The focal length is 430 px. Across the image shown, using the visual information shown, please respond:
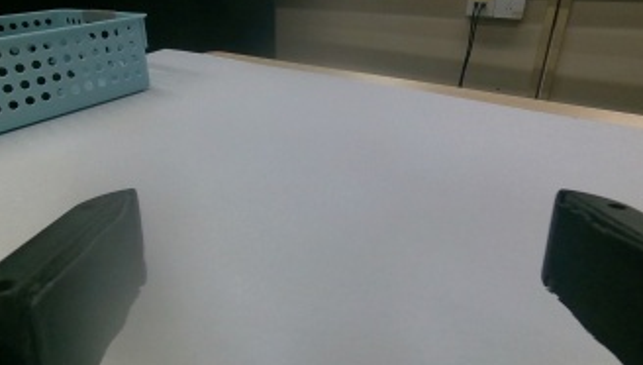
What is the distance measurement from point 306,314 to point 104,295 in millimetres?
134

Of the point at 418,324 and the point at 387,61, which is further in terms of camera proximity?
the point at 387,61

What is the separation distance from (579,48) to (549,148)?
3.926 feet

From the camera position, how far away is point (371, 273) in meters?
0.220

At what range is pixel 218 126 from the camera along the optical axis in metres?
0.396

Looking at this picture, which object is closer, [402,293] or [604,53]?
[402,293]

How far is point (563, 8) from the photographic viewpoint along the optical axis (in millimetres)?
1273

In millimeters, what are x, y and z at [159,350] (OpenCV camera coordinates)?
(-69, 72, 180)

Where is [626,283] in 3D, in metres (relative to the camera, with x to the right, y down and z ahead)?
(0.052, 0.017, 0.075)

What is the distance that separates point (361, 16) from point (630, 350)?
1.592 meters

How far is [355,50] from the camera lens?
5.263ft

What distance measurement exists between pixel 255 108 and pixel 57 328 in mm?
387

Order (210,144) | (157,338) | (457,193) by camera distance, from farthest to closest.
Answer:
(210,144), (457,193), (157,338)

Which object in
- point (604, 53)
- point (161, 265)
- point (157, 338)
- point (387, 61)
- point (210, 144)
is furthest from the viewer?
point (387, 61)

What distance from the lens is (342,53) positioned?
5.378ft

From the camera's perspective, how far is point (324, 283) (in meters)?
0.214

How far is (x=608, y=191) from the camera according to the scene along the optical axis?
0.285 meters

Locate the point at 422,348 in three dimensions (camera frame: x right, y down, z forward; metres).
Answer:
(0.042, 0.069, 0.181)

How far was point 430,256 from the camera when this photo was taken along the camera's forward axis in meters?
0.232

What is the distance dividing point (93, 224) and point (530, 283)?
203 mm

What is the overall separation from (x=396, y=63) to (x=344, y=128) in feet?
4.144

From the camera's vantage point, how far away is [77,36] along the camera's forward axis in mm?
408
